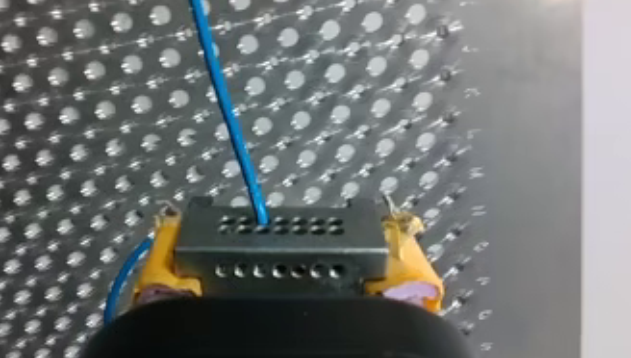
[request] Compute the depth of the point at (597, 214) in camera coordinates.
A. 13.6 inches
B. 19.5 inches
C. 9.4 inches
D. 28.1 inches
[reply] A. 13.6 inches
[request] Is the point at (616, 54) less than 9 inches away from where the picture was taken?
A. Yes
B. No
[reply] B. No
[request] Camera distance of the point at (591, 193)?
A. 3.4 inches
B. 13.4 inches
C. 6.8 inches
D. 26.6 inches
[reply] B. 13.4 inches
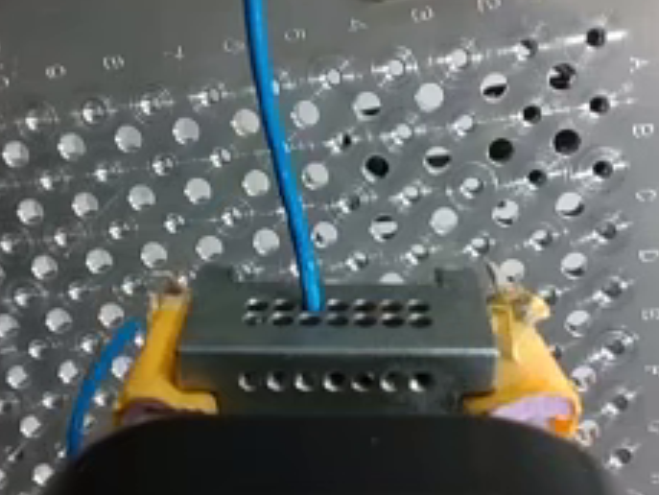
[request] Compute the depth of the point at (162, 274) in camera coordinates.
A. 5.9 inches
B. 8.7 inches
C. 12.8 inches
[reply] C. 12.8 inches
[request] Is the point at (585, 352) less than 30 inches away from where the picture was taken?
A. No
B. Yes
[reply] B. Yes
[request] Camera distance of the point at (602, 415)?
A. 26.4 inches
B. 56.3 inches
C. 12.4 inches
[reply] C. 12.4 inches
